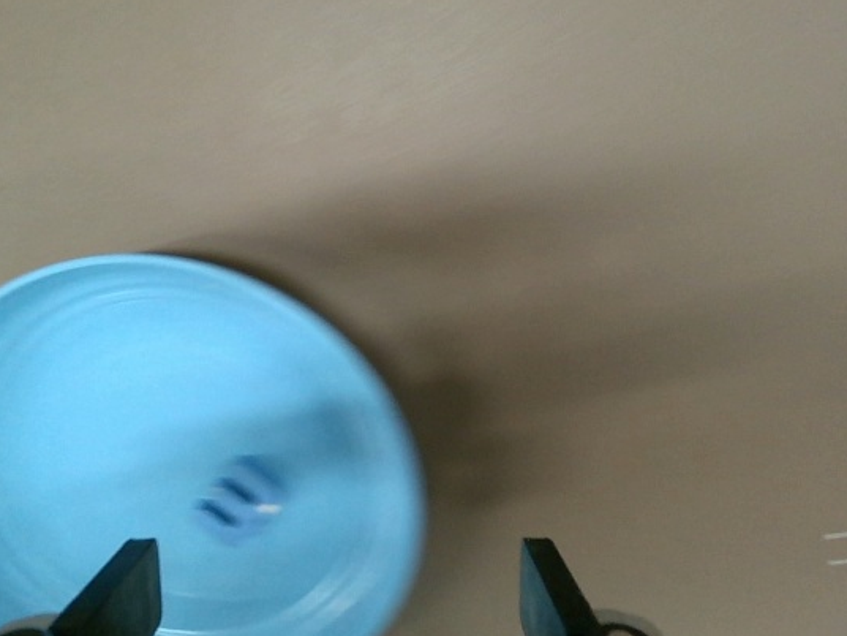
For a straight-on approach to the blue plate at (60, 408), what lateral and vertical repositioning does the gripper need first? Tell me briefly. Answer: 11.7 cm left and 2.0 cm up, roughly.
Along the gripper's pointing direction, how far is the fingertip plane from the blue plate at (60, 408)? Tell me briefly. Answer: Estimated 8.0 cm.
